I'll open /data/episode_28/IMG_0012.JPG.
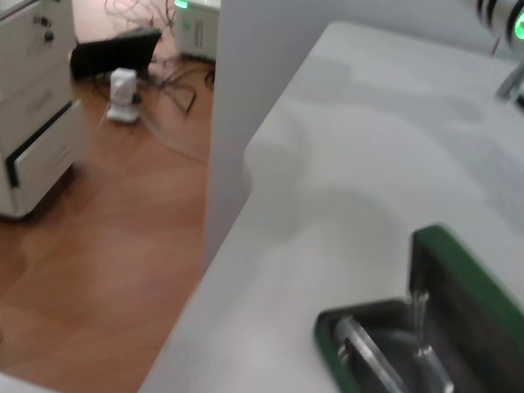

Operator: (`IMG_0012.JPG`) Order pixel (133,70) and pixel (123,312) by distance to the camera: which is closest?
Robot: pixel (123,312)
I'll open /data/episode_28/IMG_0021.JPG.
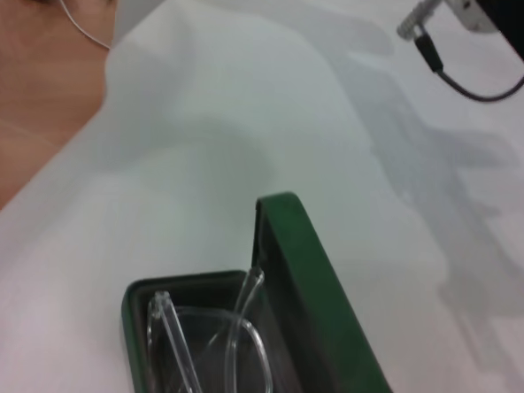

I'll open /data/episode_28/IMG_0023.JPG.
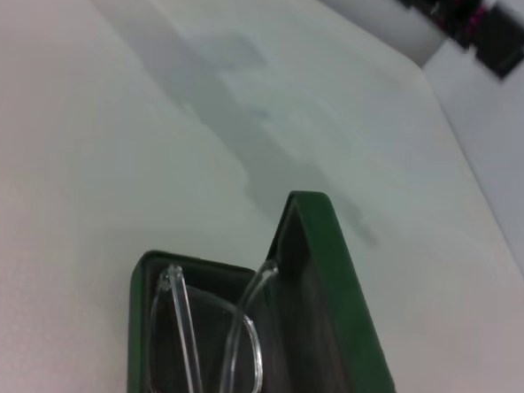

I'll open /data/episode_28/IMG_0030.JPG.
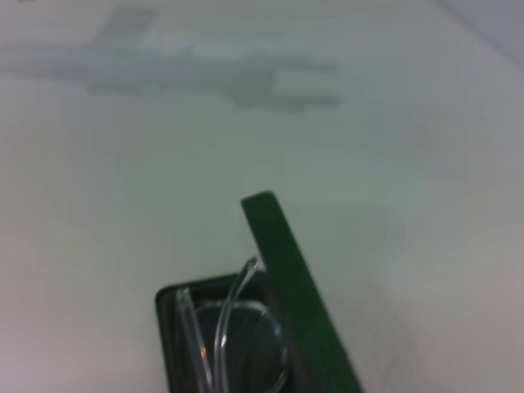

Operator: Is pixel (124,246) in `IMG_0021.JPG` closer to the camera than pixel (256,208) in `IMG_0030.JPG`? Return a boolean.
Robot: true
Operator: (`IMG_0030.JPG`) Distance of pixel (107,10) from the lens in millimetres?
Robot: 547 millimetres
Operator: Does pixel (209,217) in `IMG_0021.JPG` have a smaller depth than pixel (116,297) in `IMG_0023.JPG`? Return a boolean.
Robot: false
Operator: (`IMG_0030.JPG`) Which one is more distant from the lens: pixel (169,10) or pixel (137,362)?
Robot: pixel (169,10)
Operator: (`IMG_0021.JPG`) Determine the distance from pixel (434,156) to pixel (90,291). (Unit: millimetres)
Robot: 297 millimetres
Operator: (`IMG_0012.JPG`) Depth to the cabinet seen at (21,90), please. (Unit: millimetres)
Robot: 1247 millimetres
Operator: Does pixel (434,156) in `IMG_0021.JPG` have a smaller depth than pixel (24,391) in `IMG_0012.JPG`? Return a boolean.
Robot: true
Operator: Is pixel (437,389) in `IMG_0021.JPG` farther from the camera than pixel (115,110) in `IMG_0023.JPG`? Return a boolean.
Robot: false
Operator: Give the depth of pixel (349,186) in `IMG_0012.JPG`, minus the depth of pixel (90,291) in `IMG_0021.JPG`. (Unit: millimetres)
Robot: 194 millimetres
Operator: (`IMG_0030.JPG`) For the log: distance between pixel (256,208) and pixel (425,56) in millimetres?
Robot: 268 millimetres
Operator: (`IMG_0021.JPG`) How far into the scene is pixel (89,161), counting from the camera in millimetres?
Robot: 314 millimetres
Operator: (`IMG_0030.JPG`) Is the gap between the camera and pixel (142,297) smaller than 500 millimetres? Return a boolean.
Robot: true
